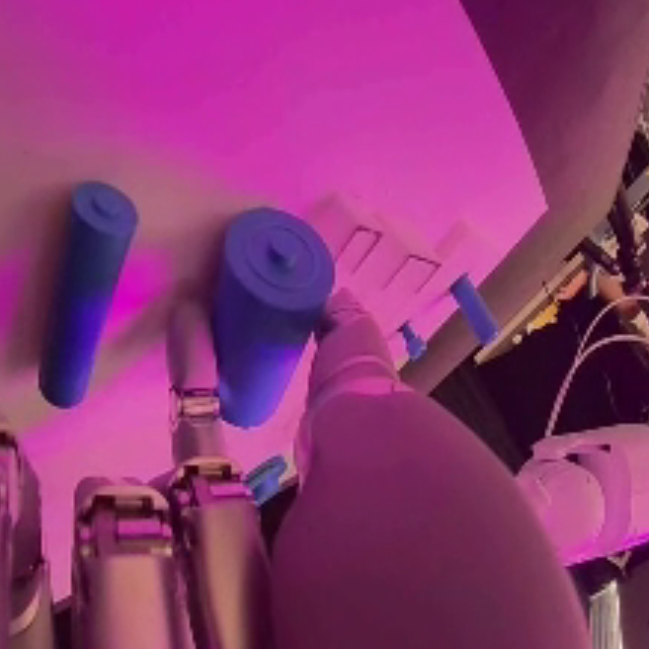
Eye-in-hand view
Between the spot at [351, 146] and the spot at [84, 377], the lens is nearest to the spot at [84, 377].
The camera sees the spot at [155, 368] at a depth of 136 mm.
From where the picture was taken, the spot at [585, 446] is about 388 mm away.
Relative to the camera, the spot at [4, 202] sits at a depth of 63 mm.
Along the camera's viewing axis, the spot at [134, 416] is 147 mm out.
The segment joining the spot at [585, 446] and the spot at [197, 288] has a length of 438 mm.
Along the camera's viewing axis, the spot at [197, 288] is 123 mm out.
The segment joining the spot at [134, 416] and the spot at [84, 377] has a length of 59 mm.
